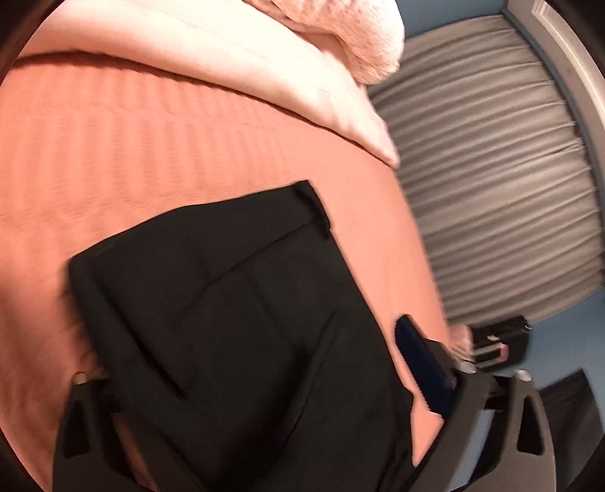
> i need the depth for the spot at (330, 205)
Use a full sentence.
In camera coordinates, the spot at (330, 205) has a depth of 25.3 centimetres.
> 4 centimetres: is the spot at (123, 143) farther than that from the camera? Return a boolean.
true
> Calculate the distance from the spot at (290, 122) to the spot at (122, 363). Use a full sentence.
The straight-line distance between the spot at (290, 122) and the spot at (122, 363) is 27.2 centimetres.
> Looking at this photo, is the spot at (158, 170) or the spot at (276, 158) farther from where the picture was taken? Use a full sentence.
In this photo, of the spot at (158, 170) and the spot at (276, 158), the more distant one is the spot at (276, 158).
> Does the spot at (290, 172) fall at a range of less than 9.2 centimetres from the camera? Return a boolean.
false
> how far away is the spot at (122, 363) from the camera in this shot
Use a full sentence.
From the look of it, the spot at (122, 363) is 5.4 centimetres from the camera.
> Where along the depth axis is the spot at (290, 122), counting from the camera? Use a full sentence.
From the lens, the spot at (290, 122) is about 24.3 centimetres away.
